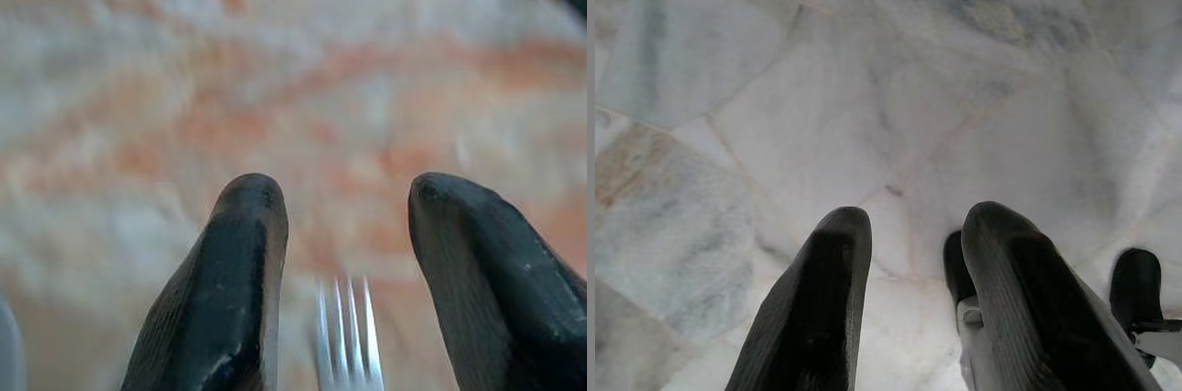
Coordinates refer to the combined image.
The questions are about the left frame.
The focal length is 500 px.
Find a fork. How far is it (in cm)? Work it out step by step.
Pixel: (351, 365)
Edges: (318, 374), (380, 365)
Span in the image = √((380 - 318)² + (374 - 365)²) = 63 px
Real span ≈ 2.3 cm
Depth = focal length × real span / span in the image = 500 × 2.3 / 63 = 18.3 cm
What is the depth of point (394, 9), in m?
0.515
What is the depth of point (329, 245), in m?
0.233
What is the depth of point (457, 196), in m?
0.083
